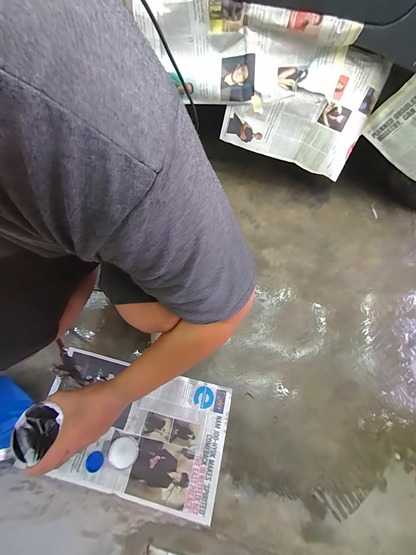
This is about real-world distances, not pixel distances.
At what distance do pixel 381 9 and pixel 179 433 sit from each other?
1.156m

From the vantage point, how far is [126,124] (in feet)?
0.314

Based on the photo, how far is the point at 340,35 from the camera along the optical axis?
0.531 meters

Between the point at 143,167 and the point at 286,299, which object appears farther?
the point at 286,299

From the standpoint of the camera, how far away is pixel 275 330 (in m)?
0.721

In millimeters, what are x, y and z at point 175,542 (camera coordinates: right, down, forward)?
(-73, 584, 478)

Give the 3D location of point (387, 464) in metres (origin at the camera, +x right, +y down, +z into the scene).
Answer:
(0.504, 0.526, 0.610)

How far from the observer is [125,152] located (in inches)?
3.85

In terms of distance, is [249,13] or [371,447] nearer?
[249,13]

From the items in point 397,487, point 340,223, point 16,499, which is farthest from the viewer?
point 340,223

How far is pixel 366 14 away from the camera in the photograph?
1.636 feet

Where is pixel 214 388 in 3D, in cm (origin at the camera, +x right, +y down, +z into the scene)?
(1.9, 34.0, 66.6)

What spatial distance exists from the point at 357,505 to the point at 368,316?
0.526 m

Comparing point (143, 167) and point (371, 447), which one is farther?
point (371, 447)

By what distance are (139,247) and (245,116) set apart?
754 millimetres

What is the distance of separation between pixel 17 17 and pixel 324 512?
3.075 ft

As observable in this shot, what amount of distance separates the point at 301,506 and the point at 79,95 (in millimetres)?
892

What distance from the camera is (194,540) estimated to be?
0.494m

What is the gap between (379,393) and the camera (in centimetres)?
67.0

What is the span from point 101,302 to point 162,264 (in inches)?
27.02

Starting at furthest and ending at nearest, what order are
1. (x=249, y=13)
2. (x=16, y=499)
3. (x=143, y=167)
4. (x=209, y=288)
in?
(x=249, y=13), (x=16, y=499), (x=209, y=288), (x=143, y=167)

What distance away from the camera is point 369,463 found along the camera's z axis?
0.605 meters

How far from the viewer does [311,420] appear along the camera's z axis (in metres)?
0.655
